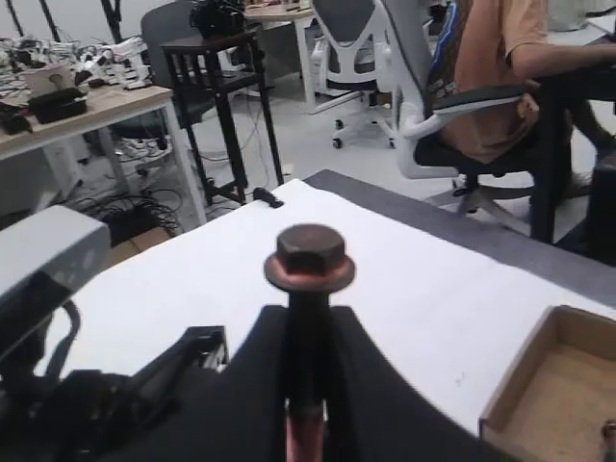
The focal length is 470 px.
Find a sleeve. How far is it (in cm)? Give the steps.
Pixel: (525, 16)
Edges: (502, 28), (546, 28)
Size in pixels = 546 - 502 = 44 px
Actual size ≈ 11.6 cm
Depth = focal length * actual size / size in pixels = 470 * 11.6 / 44 = 123.9 cm
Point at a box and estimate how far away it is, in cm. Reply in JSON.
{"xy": [549, 409], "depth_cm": 39.7}
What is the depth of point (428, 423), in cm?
6.9
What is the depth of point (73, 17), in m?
3.426
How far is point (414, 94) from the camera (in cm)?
161.5
